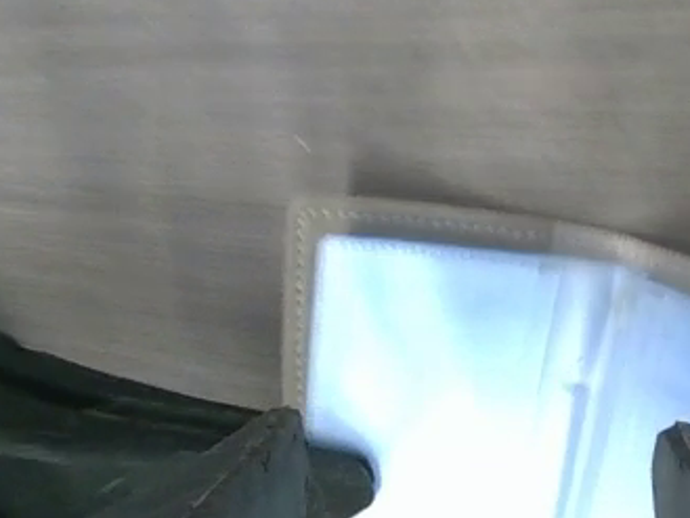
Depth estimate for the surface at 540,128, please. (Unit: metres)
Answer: around 0.201 metres
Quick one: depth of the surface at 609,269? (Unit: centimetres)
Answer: around 19.5 centimetres
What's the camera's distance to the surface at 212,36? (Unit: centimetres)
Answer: around 24.5 centimetres
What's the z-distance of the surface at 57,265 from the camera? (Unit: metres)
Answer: around 0.292 metres
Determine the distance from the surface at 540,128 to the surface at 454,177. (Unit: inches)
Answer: around 1.0 inches
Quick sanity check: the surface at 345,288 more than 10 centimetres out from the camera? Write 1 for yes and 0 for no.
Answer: 1
